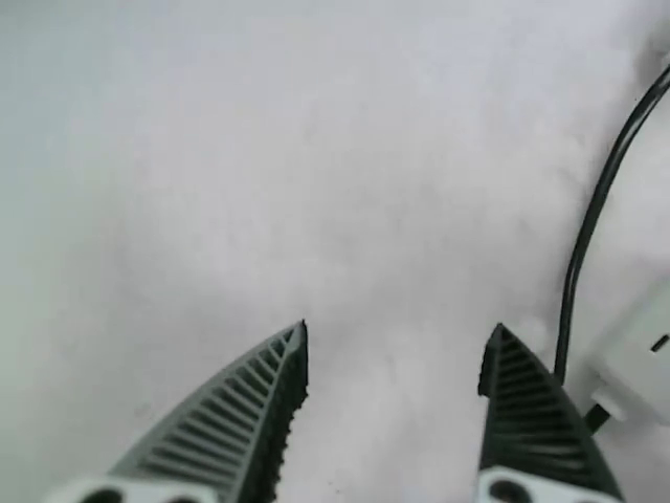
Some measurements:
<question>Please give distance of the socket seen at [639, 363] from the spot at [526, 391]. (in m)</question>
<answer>Somewhere around 0.076 m.</answer>
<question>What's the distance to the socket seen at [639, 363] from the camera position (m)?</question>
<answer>Its depth is about 0.148 m.</answer>
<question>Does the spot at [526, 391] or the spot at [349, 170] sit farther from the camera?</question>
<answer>The spot at [349, 170] is the more distant one.</answer>
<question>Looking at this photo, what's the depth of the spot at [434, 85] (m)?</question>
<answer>Around 0.170 m.</answer>
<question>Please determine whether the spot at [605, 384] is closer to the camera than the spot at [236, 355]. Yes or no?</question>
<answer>yes</answer>
